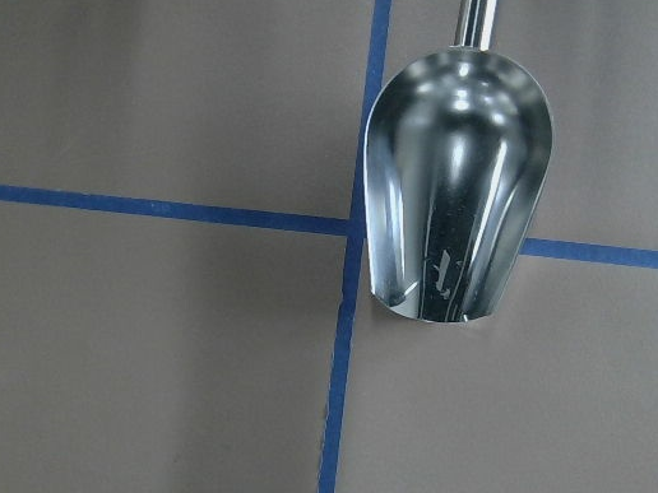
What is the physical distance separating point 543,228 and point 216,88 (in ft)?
0.702

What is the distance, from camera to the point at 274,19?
14.41 inches

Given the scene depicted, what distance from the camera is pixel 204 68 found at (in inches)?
14.58

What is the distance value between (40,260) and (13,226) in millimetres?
28

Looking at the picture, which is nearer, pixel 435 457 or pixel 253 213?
pixel 435 457

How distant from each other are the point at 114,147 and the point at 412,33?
19.5 cm

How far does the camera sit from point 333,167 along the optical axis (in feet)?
1.168

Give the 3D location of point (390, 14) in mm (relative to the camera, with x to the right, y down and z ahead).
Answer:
(37, -139, 356)

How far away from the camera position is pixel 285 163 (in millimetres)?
360

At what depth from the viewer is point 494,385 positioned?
0.334 m

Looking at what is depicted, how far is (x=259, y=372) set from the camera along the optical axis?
35.4cm

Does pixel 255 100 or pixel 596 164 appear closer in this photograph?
pixel 596 164

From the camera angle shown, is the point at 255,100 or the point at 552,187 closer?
the point at 552,187

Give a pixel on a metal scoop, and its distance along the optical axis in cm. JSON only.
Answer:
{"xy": [454, 205], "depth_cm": 31.6}

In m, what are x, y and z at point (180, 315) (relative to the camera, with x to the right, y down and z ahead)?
(-0.090, 0.042, 0.363)

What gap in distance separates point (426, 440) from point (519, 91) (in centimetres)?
20.0

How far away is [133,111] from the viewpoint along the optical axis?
0.375 m

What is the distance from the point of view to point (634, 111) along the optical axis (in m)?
0.332
